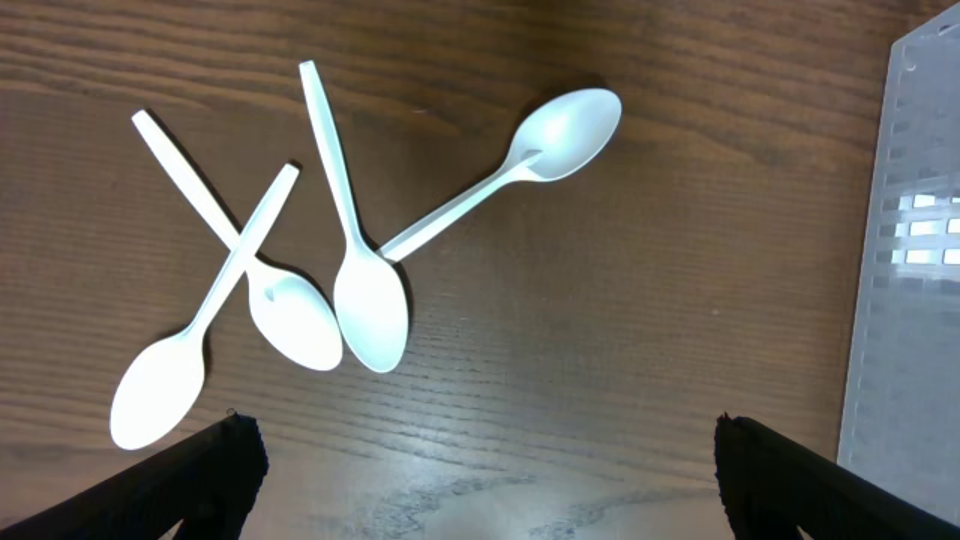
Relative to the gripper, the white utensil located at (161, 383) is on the left.
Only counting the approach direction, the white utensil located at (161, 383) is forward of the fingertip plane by 5.2 inches.
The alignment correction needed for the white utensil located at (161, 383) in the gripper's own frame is 6.7 inches to the left and 3.7 inches down.
